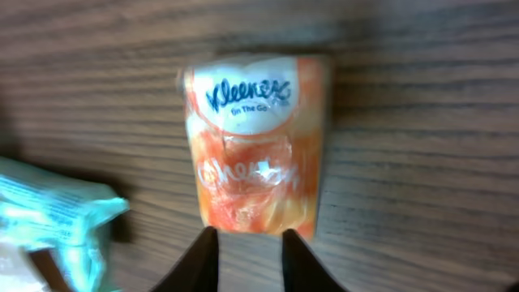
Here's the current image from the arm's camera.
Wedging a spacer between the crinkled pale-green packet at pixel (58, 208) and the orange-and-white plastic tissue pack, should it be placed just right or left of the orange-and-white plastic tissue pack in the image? left
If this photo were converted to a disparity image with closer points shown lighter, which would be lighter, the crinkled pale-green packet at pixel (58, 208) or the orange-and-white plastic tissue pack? the orange-and-white plastic tissue pack
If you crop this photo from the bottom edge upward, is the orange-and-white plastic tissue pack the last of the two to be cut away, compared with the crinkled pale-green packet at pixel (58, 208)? yes
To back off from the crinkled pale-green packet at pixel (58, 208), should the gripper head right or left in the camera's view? right
